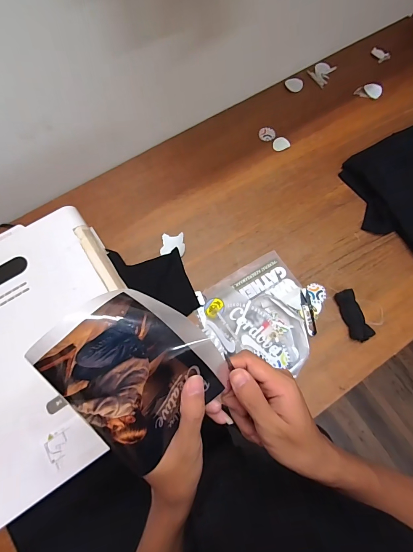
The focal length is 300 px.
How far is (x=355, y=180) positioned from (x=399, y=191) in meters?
0.12

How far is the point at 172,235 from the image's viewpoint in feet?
2.86

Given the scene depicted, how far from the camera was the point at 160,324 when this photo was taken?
0.25 meters

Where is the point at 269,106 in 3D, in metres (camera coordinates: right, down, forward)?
(0.216, -0.580, 1.037)

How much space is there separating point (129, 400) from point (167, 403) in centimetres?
3.5

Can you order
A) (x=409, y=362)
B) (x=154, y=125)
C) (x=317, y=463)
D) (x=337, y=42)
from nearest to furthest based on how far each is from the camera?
(x=317, y=463)
(x=154, y=125)
(x=337, y=42)
(x=409, y=362)

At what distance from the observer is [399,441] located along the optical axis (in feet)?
4.53

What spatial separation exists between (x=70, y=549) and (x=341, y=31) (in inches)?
69.87

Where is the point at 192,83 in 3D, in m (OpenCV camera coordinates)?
(-0.040, -0.568, 0.892)

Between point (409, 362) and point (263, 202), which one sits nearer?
point (263, 202)

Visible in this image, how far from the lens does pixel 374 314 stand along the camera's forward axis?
77.5 cm

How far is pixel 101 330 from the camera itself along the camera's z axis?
0.748 feet

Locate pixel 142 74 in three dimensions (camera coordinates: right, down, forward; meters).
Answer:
(-0.171, -0.536, 0.805)

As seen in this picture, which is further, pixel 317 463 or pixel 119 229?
pixel 119 229

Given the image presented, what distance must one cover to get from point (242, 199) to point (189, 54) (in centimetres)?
41.3

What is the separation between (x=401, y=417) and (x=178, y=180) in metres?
1.45

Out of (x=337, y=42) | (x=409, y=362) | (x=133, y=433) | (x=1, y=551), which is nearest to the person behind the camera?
(x=133, y=433)

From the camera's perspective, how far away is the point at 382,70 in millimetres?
1094

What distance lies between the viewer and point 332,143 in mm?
973

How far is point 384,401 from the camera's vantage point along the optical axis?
1.43 metres

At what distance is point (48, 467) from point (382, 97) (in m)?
1.39

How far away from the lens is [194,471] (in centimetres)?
25.9

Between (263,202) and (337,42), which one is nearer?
(263,202)
